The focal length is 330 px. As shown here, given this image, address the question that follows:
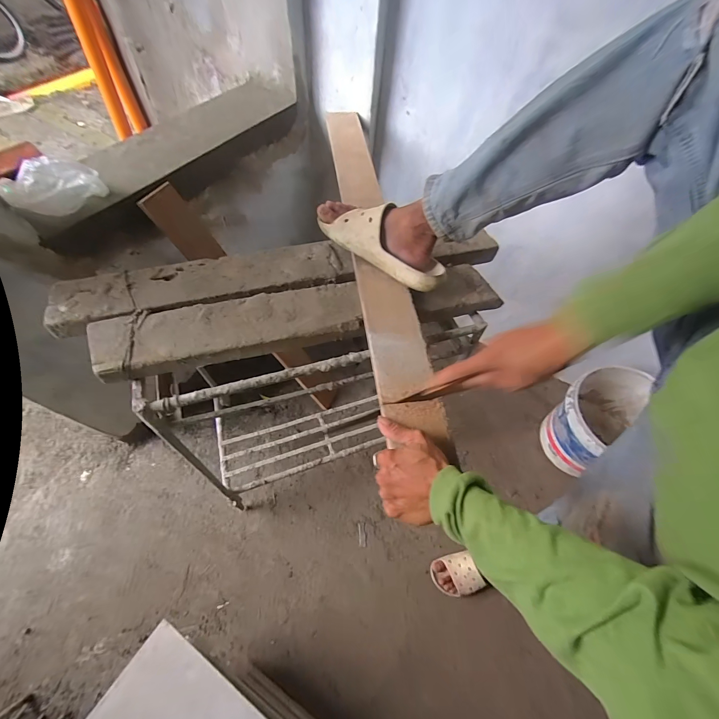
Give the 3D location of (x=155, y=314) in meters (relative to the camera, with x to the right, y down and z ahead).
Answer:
(-0.342, -0.076, 0.550)

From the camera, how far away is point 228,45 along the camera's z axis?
1078mm

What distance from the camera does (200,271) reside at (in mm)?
611

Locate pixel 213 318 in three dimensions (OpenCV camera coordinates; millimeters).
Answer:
(-247, -70, 554)

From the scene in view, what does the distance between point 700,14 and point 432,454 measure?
0.492 m

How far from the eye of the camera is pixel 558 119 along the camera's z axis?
39.0 centimetres

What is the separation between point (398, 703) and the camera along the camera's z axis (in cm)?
86.6

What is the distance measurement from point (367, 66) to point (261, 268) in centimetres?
64.2

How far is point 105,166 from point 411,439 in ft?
2.949

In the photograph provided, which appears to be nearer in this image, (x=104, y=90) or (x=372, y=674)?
(x=372, y=674)

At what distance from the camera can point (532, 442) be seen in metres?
1.204

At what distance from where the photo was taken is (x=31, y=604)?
89.8 cm

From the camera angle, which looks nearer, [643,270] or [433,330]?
[643,270]

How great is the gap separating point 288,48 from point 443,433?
3.710 ft

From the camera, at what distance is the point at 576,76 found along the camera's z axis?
374 mm

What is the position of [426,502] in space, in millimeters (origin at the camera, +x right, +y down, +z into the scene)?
(78, 165, 380)

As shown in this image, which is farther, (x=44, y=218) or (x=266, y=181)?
(x=266, y=181)

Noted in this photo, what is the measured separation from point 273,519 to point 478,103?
1291 mm

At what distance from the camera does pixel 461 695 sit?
896mm

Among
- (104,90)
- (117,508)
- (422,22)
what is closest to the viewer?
(422,22)

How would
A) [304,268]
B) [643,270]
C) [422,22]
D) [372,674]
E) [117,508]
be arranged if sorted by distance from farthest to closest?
[117,508], [372,674], [422,22], [304,268], [643,270]

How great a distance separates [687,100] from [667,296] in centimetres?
20.3

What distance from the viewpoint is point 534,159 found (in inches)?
16.36
